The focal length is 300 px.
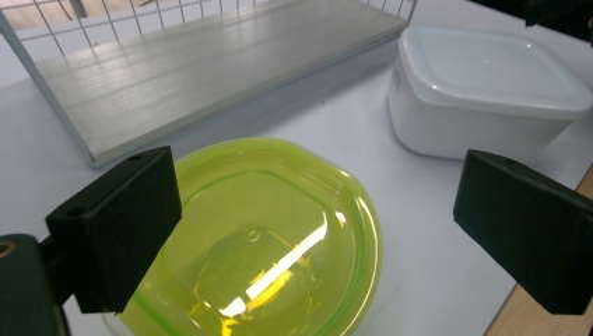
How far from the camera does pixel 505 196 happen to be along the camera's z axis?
8.2 cm

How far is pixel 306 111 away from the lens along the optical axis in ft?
0.89

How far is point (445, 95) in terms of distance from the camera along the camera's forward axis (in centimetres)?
19.7

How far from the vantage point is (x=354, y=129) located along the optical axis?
0.849 ft

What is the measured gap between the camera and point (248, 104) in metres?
0.27

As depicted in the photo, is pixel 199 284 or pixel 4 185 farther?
pixel 4 185

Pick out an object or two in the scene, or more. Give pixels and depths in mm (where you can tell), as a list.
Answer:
- green lid (259,237)
- white container (483,90): 197 mm

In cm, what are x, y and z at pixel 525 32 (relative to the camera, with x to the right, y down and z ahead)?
(30.9, -18.3, 40.7)

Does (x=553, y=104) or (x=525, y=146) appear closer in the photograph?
(x=553, y=104)

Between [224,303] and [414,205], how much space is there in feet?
0.45

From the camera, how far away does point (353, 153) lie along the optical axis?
241 millimetres

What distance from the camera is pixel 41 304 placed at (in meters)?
0.04

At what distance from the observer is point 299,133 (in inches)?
9.91

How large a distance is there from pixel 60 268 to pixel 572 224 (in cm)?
10.5

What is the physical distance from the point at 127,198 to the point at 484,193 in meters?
0.10

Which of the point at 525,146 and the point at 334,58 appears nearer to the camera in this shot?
the point at 525,146

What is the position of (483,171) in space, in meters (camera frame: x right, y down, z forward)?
(0.055, 0.001, 0.089)

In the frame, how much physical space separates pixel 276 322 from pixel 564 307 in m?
0.12
